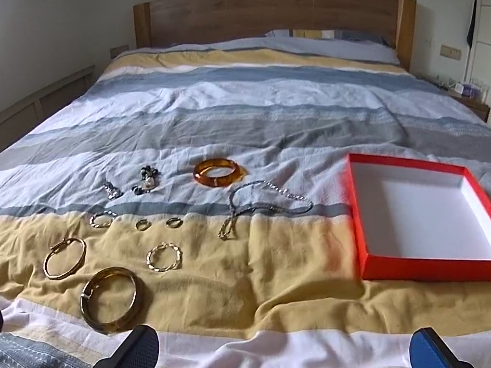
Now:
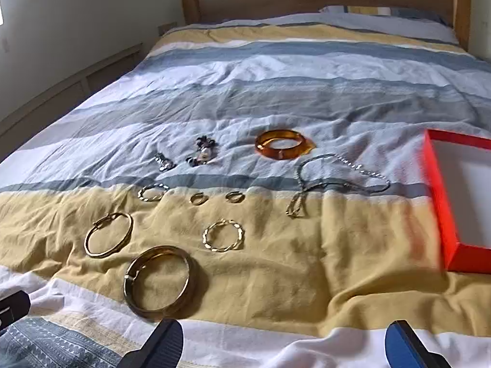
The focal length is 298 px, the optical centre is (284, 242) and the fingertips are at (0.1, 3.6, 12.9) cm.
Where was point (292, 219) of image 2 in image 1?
[223, 240]
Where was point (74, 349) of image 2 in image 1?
[42, 357]
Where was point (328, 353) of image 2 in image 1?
[254, 352]
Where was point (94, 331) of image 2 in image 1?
[58, 341]
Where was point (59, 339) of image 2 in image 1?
[28, 349]
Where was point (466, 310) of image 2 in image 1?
[379, 312]
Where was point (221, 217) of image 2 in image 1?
[162, 240]
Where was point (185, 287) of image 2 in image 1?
[133, 302]
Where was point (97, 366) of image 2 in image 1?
out of view
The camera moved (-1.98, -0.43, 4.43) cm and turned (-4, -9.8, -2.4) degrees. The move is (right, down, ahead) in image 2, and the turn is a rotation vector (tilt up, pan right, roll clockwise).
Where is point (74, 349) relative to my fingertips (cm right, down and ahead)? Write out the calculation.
Same point in image 1: (42, 357)
Lens distortion: too large to triangulate
Depth ~ 18.5 cm
Right of the camera ~ -17.0 cm
Down from the camera ~ 8.7 cm
Offset = (right, down, depth) - fingertips = (-17.0, 8.7, 18.5) - (0.1, 3.6, 12.9) = (-17.1, 5.1, 5.6) cm
Would the fingertips close on that exact spot? no
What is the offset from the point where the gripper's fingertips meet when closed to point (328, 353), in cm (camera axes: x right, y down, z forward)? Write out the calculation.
Same point in image 1: (254, 352)
Lens distortion: too large to triangulate
Depth ~ 20.1 cm
Right of the camera ~ 3.1 cm
Down from the camera ~ 7.9 cm
Offset = (right, down, depth) - fingertips = (3.1, 7.9, 20.1) - (0.1, 3.6, 12.9) = (3.0, 4.3, 7.2) cm
Would the fingertips close on that exact spot? no
